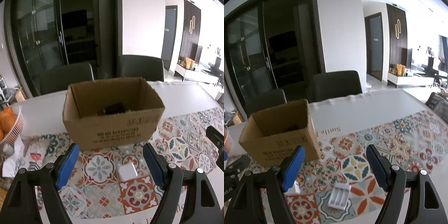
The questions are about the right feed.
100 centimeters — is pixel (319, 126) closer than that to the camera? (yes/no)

Yes

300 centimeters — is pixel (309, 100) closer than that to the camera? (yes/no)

Yes

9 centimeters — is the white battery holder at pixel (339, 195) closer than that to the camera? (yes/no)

No

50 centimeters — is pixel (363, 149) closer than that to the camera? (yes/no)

Yes

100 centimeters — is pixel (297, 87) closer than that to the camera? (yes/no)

No

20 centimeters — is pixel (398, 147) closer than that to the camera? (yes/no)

No

